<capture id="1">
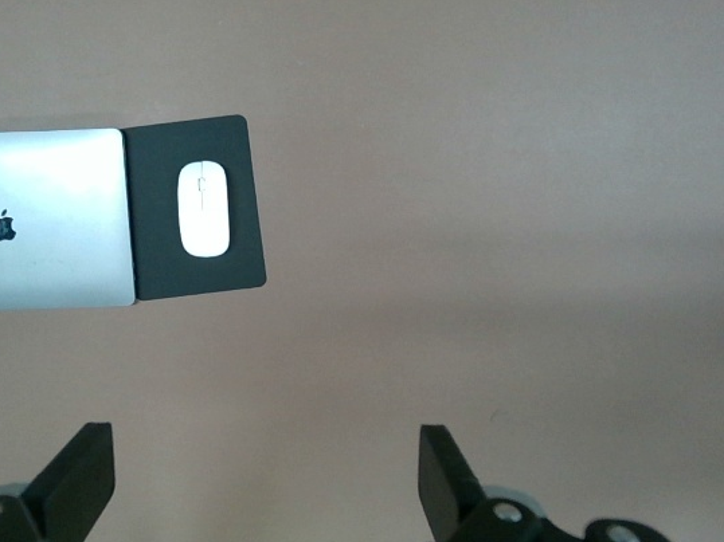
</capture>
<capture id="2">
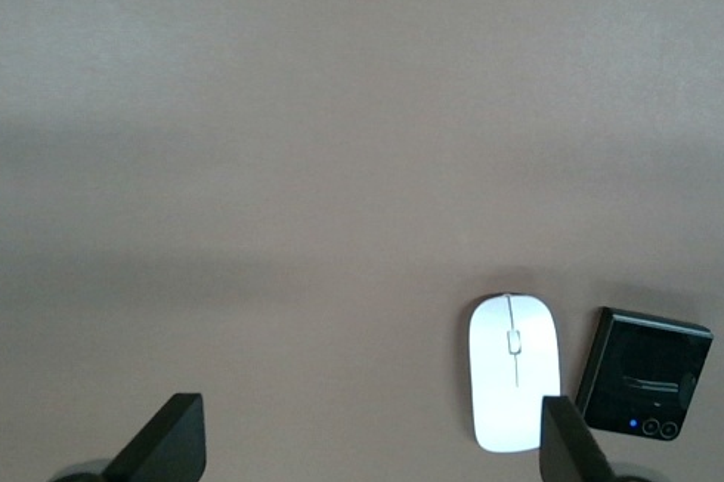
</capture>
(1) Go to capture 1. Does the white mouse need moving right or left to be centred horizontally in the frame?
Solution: right
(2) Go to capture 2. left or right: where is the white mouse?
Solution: right
